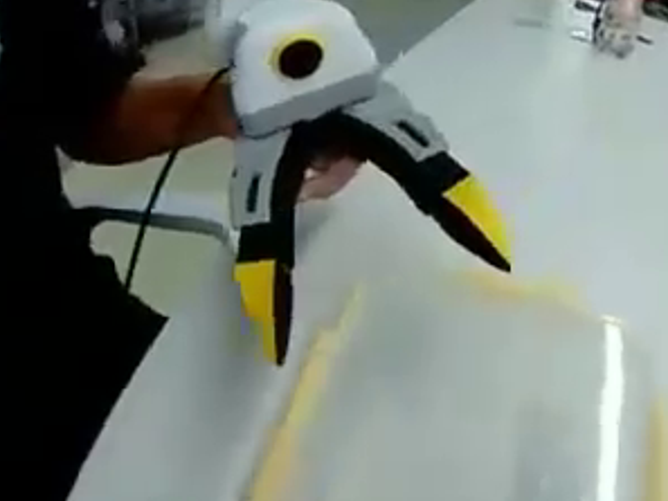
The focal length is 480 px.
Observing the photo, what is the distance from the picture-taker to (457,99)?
0.533 m

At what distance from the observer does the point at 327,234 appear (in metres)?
0.351

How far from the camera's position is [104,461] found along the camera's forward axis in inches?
9.00

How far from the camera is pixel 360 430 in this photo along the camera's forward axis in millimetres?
231

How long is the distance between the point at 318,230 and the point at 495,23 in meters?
0.751

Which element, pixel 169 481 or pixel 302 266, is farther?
pixel 302 266

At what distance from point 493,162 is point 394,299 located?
0.199m

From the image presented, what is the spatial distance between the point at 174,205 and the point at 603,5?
0.832 m

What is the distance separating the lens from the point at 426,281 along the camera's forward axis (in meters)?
0.307

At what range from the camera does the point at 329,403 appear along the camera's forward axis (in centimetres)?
24.5

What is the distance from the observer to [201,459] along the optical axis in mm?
226

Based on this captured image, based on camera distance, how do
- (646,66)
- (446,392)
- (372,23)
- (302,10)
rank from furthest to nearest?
(372,23), (646,66), (446,392), (302,10)

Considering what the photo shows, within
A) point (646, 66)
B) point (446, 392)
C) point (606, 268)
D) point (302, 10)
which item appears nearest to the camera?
point (302, 10)

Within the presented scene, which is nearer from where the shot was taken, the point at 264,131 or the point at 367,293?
the point at 264,131

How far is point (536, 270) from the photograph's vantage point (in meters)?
0.308

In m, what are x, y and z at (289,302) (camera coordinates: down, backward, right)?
(0.024, -0.222, -0.021)

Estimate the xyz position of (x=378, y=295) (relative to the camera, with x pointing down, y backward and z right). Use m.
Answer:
(0.029, -0.301, 0.029)

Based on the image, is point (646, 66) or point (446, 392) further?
point (646, 66)

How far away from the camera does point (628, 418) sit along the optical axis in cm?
21.3

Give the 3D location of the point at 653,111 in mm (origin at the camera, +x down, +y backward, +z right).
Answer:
(-220, -546, 433)

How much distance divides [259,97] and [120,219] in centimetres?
38.2

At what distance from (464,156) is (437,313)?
20.2 centimetres

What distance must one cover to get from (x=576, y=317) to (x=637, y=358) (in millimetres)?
48
